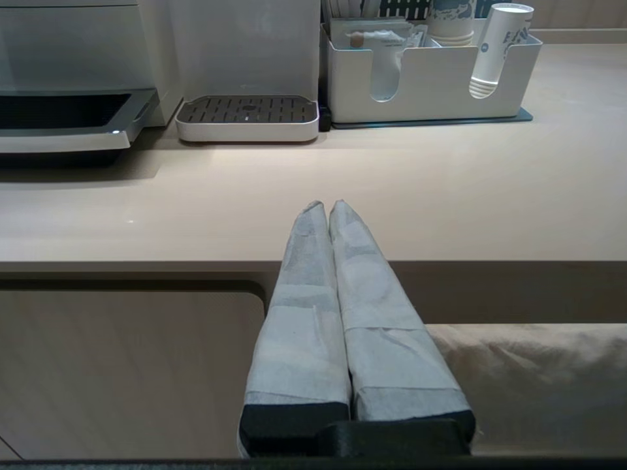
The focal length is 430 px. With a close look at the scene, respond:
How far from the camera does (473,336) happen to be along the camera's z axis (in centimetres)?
71.4

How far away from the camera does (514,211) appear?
45.7cm

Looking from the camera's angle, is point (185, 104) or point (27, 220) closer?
point (27, 220)

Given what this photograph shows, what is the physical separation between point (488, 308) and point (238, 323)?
0.836 ft

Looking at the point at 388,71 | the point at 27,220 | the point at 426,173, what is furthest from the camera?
the point at 388,71

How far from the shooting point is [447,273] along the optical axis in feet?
1.33

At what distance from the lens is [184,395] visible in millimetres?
526

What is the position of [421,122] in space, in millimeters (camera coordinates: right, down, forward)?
(153, -160, 617)

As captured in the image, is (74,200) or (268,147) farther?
(268,147)

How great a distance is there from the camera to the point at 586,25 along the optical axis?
944 mm

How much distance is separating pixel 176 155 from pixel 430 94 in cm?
35.0

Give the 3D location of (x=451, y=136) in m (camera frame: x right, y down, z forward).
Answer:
(0.187, -0.134, 0.591)

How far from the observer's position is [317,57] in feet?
1.88

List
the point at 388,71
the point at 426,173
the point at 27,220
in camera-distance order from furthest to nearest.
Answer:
the point at 388,71
the point at 426,173
the point at 27,220

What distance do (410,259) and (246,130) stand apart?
281 mm

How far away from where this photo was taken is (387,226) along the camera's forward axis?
431 millimetres

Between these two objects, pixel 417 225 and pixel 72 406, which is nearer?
pixel 417 225

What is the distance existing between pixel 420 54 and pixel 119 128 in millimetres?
380

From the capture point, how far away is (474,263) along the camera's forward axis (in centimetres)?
39.7

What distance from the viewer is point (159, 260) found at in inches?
15.05

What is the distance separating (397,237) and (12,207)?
408mm

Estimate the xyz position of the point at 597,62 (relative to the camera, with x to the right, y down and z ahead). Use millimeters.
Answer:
(546, -332, 849)

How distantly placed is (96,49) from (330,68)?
295 mm
